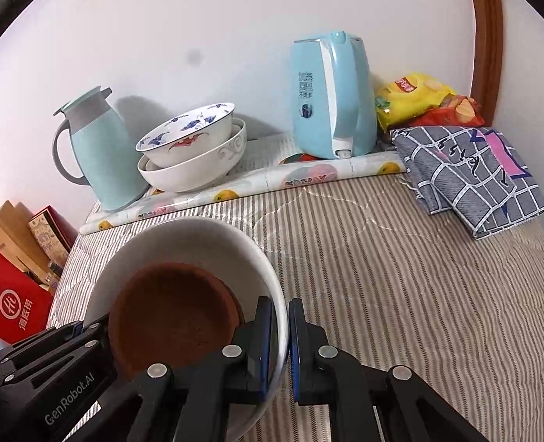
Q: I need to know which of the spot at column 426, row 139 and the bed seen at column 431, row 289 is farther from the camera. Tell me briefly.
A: It would be the spot at column 426, row 139.
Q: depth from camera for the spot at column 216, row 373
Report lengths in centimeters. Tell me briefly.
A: Approximately 6cm.
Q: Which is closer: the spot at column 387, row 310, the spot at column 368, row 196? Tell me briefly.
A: The closer one is the spot at column 387, row 310.
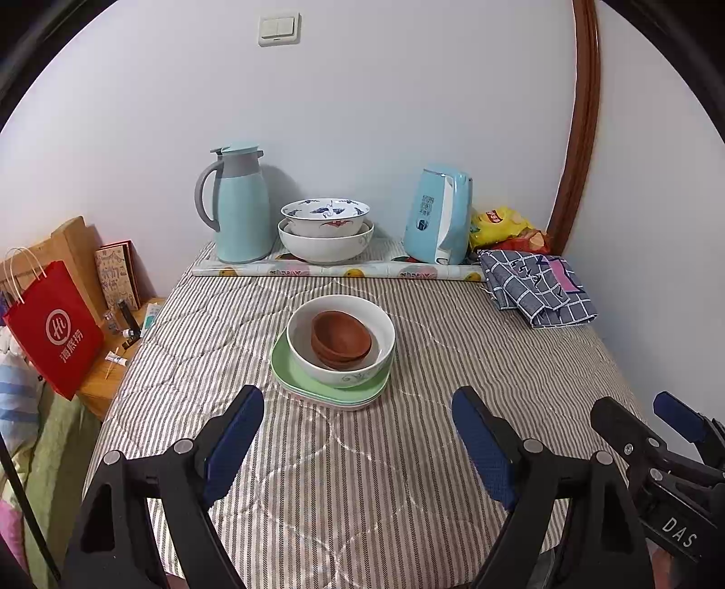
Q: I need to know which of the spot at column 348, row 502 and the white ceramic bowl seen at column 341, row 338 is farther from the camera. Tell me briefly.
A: It would be the white ceramic bowl seen at column 341, row 338.
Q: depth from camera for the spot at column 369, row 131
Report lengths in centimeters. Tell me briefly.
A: Approximately 52cm.
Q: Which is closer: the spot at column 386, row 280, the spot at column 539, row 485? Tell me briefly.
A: The closer one is the spot at column 539, row 485.
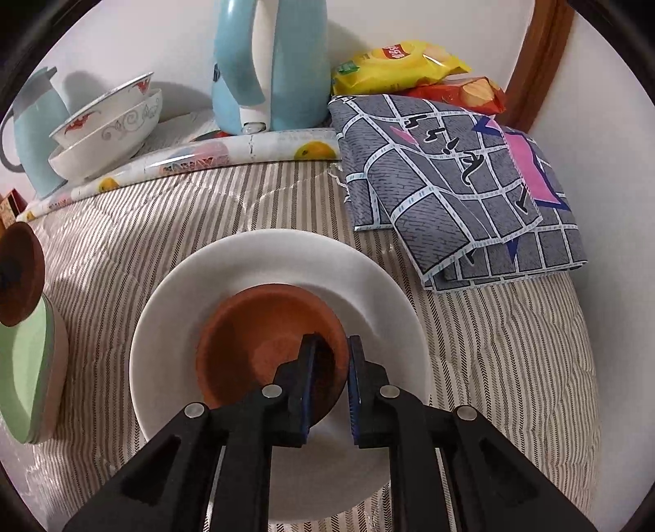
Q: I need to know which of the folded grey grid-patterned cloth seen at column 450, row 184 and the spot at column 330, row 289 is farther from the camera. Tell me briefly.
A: It would be the folded grey grid-patterned cloth seen at column 450, row 184.
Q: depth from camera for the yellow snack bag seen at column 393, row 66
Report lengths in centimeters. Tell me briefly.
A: Approximately 22cm.
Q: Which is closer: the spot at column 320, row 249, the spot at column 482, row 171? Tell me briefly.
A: The closer one is the spot at column 320, row 249.
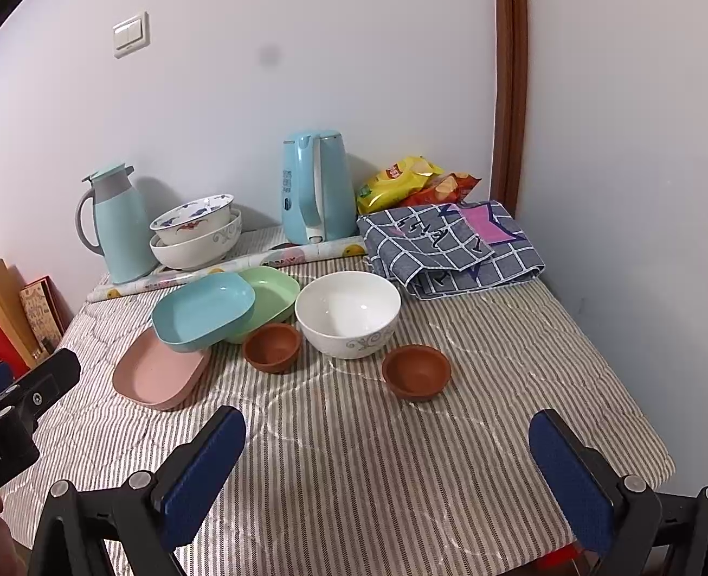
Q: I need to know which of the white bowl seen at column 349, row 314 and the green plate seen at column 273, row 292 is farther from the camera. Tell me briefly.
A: It would be the green plate.
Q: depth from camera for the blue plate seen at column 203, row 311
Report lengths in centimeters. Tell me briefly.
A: Approximately 44cm.
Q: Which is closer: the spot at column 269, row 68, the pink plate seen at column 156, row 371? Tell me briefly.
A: The closer one is the pink plate seen at column 156, row 371.
